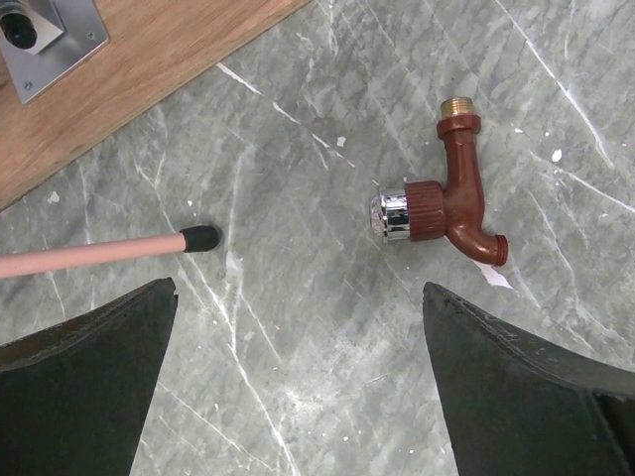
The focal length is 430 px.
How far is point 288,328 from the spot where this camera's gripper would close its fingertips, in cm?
16.9

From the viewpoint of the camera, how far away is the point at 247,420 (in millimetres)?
312

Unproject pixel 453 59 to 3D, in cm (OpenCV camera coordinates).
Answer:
(9.4, -12.3, 29.6)

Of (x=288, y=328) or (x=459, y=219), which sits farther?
(x=288, y=328)

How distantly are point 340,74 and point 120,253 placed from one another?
0.200 m

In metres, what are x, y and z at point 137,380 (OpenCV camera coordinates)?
(-0.050, 0.040, 0.119)

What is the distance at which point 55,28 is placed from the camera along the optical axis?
0.354 metres

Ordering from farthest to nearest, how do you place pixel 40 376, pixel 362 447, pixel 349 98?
1. pixel 349 98
2. pixel 362 447
3. pixel 40 376

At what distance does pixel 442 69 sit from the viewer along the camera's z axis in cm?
29.8

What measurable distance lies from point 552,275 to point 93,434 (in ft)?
0.870

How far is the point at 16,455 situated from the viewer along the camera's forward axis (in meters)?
0.071

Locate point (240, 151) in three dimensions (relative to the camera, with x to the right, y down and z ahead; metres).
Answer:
(-0.059, -0.067, 0.332)

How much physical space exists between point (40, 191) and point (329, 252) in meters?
0.272

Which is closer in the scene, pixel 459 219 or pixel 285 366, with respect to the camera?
pixel 459 219

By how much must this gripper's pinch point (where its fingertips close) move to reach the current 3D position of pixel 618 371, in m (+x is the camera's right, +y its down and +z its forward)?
(0.064, 0.007, -0.069)

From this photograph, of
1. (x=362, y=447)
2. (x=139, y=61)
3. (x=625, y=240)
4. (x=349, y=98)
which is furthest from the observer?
(x=139, y=61)

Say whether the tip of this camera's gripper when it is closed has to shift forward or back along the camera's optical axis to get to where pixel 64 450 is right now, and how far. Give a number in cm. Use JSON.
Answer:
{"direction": "back", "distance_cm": 6.5}

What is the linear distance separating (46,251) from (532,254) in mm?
301

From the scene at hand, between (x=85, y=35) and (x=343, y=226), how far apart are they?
277 mm

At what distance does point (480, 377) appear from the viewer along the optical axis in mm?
98

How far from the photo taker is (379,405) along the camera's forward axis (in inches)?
11.41

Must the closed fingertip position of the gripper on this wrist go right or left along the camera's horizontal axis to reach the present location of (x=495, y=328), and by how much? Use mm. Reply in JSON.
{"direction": "right", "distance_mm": 49}

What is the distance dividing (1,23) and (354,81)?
0.275 m

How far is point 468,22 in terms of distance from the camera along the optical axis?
0.970 ft

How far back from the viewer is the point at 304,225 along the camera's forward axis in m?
0.313

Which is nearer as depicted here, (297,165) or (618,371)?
(618,371)

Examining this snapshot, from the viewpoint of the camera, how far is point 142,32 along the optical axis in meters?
0.349
